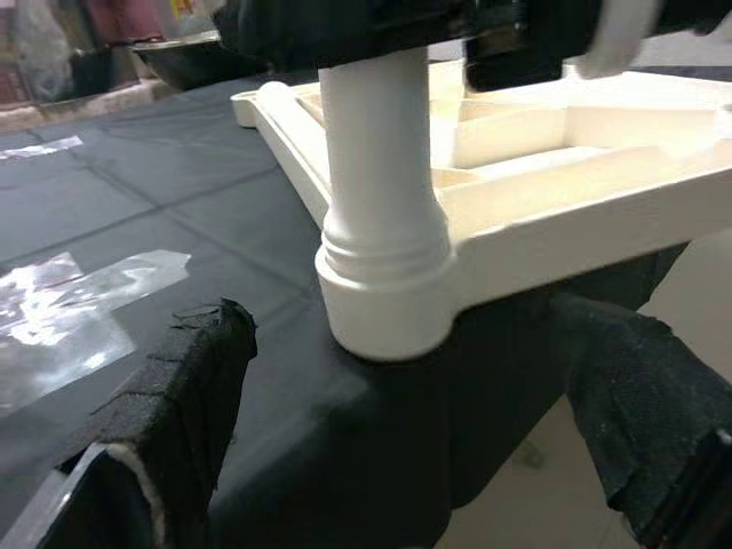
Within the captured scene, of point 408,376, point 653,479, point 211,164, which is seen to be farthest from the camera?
point 211,164

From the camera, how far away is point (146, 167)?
18.78 inches

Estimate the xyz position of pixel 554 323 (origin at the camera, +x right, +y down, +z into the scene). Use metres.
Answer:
(0.038, 0.011, 0.098)

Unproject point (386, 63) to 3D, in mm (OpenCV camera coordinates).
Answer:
(3, -55, 122)

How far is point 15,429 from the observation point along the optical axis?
178mm

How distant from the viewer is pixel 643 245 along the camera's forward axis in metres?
0.188

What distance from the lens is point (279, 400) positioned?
0.587ft

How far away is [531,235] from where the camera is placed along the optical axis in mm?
172

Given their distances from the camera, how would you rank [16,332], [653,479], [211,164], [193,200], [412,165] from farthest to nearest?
[211,164] → [193,200] → [16,332] → [412,165] → [653,479]

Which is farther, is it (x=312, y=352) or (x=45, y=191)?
(x=45, y=191)

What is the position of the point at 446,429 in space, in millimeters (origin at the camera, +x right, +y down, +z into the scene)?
(34, 73, 216)

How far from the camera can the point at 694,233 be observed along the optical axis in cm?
19.4

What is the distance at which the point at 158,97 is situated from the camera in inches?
45.61

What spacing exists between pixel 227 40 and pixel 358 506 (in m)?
0.172

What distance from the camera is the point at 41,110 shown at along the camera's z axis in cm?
103.8

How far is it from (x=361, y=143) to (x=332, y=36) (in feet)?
0.103

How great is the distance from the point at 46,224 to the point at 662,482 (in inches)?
16.85

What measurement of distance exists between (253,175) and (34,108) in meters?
0.932

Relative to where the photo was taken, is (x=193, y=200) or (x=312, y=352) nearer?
(x=312, y=352)

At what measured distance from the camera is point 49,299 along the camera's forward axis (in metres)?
0.263

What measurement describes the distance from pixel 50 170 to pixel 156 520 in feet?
1.833

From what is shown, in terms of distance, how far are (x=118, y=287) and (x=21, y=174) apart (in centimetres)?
35.3
